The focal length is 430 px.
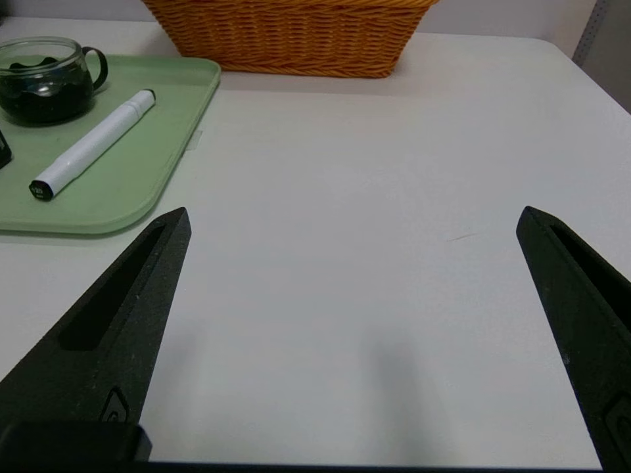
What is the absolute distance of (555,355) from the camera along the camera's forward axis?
0.673 feet

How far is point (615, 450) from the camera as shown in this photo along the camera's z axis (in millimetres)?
75

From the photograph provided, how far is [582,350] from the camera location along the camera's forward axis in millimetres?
86

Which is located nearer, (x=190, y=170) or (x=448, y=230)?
(x=448, y=230)

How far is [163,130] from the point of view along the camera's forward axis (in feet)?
1.151

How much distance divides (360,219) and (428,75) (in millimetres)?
265

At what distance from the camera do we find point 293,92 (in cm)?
41.7

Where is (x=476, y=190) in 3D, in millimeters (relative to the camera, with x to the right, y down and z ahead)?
(115, -33, 305)

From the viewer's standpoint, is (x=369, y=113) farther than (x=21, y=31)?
No

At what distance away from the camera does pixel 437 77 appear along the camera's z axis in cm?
45.8

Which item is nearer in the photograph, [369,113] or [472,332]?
[472,332]

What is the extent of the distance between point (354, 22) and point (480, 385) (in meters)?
0.336

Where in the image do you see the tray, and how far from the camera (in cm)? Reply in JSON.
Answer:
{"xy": [108, 198], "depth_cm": 28.4}

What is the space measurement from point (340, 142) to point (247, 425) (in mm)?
237

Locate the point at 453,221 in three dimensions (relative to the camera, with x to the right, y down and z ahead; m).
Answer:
(0.090, -0.010, 0.278)

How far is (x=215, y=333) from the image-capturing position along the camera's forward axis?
0.688 ft

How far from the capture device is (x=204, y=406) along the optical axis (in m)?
0.182

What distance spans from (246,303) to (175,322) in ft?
0.119
